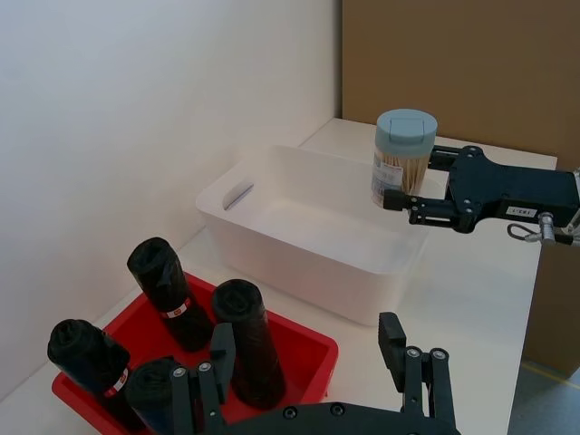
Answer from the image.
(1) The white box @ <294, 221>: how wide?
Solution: 0.215 m or so.
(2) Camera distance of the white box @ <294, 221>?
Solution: Approximately 0.617 m.
